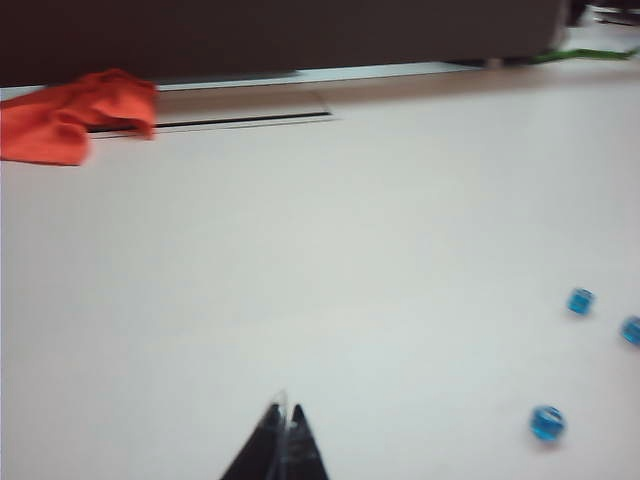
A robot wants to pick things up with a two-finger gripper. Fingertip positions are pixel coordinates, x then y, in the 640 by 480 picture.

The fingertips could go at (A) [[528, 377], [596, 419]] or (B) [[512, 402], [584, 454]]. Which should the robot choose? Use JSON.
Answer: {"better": "B", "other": "misses"}

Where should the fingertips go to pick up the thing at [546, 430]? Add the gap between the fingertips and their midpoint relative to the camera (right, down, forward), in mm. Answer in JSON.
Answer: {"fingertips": [[508, 409], [580, 454]], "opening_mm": 37, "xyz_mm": [107, 95, 228]}

